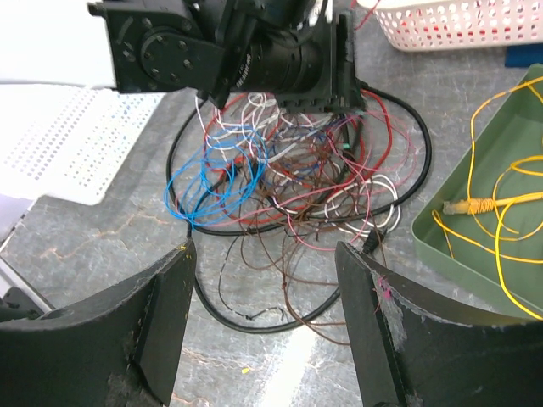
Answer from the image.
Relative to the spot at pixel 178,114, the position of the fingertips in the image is lower.
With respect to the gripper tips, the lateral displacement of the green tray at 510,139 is 0.252 m to the right.
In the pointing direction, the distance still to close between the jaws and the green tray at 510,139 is 0.188 m.
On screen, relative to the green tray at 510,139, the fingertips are lower.
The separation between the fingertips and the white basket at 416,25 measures 0.366 m.
